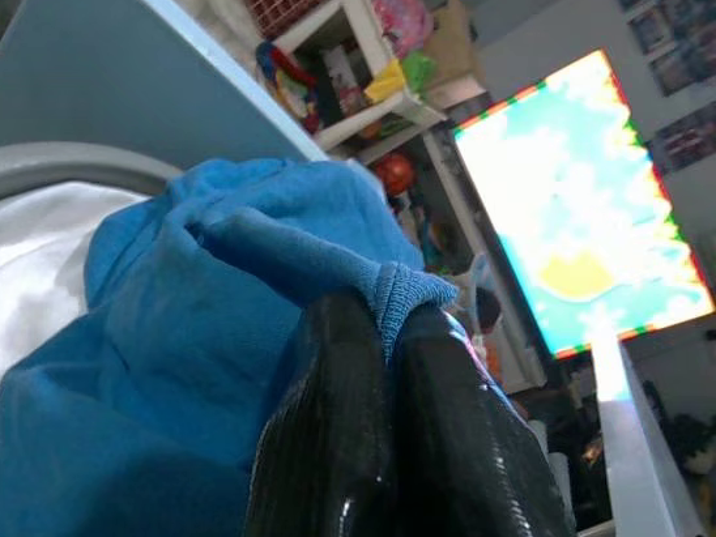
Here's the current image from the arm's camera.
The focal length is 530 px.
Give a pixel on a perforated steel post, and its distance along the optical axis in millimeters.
perforated steel post not visible
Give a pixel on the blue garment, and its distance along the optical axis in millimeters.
(x=248, y=248), 120 mm
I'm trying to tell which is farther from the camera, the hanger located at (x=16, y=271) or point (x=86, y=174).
not in this picture
